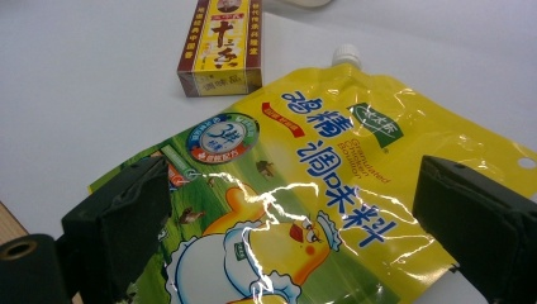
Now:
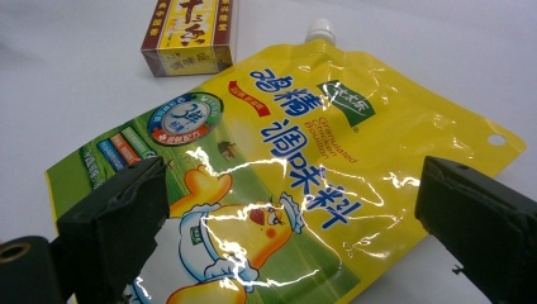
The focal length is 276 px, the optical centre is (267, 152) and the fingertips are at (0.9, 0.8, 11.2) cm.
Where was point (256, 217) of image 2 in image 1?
[295, 234]
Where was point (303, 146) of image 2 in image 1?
[337, 166]
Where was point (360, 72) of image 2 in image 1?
[386, 95]
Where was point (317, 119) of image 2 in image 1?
[349, 141]
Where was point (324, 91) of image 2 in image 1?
[354, 114]
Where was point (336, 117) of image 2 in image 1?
[367, 138]
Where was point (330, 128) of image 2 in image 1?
[361, 149]
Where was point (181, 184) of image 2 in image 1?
[223, 201]
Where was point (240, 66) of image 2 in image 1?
[270, 88]
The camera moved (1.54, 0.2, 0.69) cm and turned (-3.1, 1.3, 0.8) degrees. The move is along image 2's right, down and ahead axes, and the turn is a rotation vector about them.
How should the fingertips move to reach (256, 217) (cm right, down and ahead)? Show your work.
Same point in image 1: (295, 234)
Lens distortion: small
With the camera's turn undone = (295, 234) rotated by (3.1, -1.3, -0.8) degrees = (289, 217)
Disparity in x = 289 - 256 = 33 px
Pixels from centre = 289 - 267 = 22 px
Depth = (focal length * move right - pixels from centre * move ahead) / disparity = (276 * 1.54 - 22 * 0.69) / 33 = (425.04 - 15.18) / 33 = 409.86 / 33 = 12.4 cm
Right of the camera = (x - centre x) * depth / focal length = (256 - 267) * 12.4 / 276 = -0.5 cm
Down from the camera = (y - centre y) * depth / focal length = (217 - 152) * 12.4 / 276 = 2.9 cm
From the fingertips = (right, down, depth) - fingertips = (-0.5, 2.9, 12.4) - (0.9, 0.8, 11.2) = (-1.4, 2.1, 1.2) cm
Is that point where the fingertips would close? no
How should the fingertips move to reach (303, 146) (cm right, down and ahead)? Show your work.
Same point in image 1: (337, 166)
Lens distortion: small
With the camera's turn undone = (337, 166) rotated by (3.1, -1.3, -0.8) degrees = (330, 150)
Disparity in x = 330 - 303 = 27 px
Pixels from centre = 330 - 267 = 63 px
Depth = (focal length * move right - pixels from centre * move ahead) / disparity = (276 * 1.54 - 63 * 0.69) / 27 = (425.04 - 43.47) / 27 = 381.57 / 27 = 14.1 cm
Right of the camera = (x - centre x) * depth / focal length = (303 - 267) * 14.1 / 276 = 1.8 cm
Down from the camera = (y - centre y) * depth / focal length = (146 - 152) * 14.1 / 276 = -0.3 cm
From the fingertips = (right, down, depth) - fingertips = (1.8, -0.3, 14.1) - (0.9, 0.8, 11.2) = (0.9, -1.1, 2.9) cm
Is that point where the fingertips would close? no
